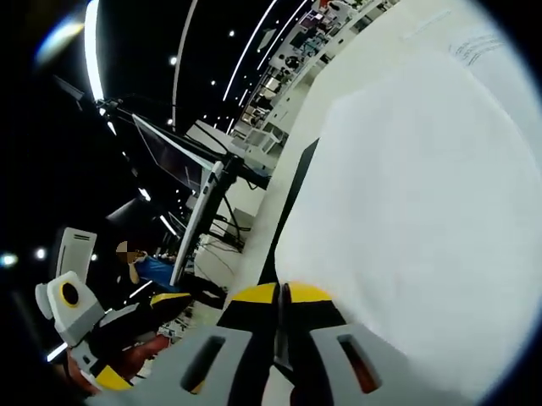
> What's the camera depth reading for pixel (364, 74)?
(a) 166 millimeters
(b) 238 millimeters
(b) 238 millimeters
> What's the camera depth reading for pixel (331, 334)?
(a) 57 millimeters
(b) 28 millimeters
(a) 57 millimeters
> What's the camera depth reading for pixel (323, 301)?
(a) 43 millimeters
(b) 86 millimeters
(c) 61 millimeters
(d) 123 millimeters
(b) 86 millimeters
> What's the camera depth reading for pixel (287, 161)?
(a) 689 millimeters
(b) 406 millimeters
(b) 406 millimeters
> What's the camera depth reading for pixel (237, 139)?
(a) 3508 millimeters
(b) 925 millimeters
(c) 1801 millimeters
(a) 3508 millimeters
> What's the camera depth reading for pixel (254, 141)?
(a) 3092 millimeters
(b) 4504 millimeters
(a) 3092 millimeters
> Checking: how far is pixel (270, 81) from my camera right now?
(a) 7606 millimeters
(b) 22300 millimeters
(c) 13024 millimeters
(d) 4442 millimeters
(d) 4442 millimeters
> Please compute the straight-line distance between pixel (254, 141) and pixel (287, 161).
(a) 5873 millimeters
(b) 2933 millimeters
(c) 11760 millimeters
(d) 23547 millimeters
(b) 2933 millimeters
